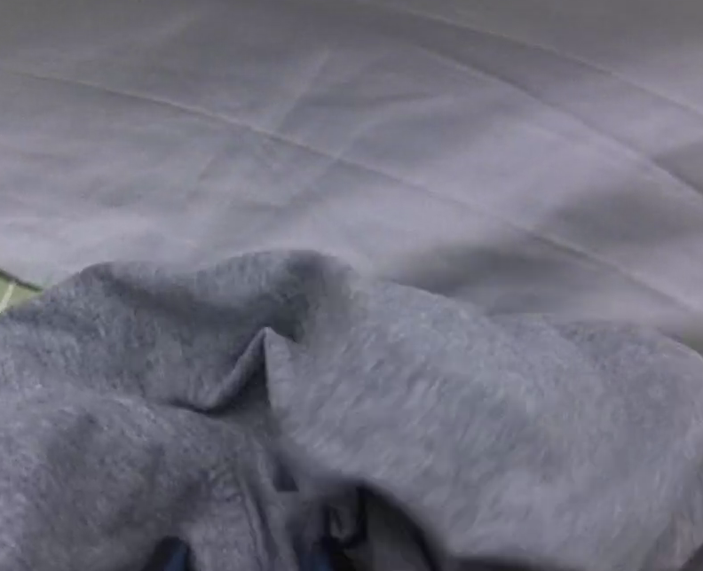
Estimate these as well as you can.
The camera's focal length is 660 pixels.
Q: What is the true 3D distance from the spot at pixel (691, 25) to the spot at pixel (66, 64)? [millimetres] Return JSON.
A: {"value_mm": 218}
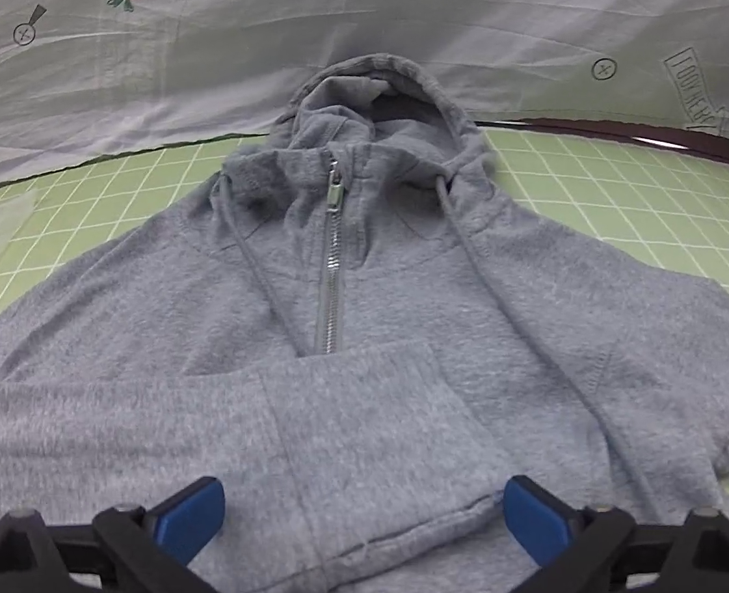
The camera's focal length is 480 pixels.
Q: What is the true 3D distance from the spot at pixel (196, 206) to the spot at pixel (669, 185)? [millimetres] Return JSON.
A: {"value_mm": 413}
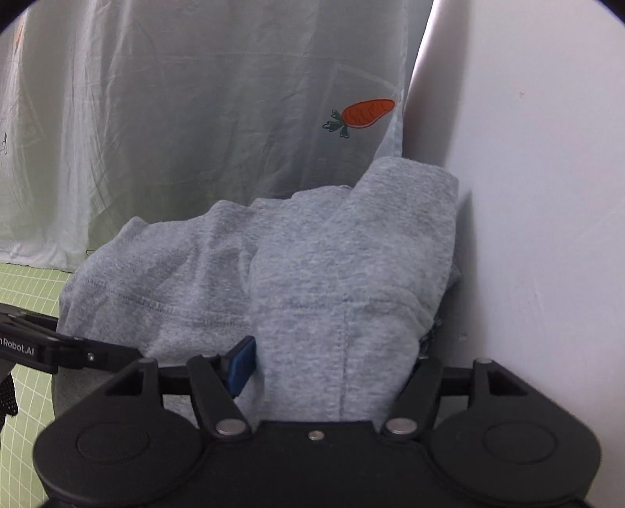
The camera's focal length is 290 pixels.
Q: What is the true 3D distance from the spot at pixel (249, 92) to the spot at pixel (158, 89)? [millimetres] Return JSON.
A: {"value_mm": 79}
